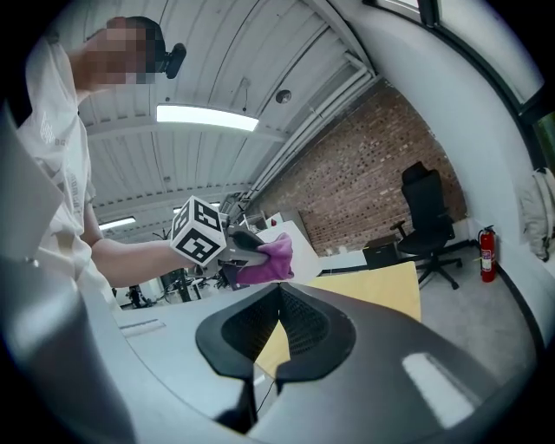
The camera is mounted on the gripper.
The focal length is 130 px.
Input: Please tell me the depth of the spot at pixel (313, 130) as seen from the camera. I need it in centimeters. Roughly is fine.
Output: 198
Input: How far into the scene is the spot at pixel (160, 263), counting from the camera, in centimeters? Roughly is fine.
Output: 17
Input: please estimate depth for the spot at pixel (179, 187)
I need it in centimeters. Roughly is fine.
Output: 255
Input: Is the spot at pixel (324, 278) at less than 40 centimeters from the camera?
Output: no
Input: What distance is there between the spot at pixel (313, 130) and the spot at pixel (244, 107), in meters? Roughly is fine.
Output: 1.18
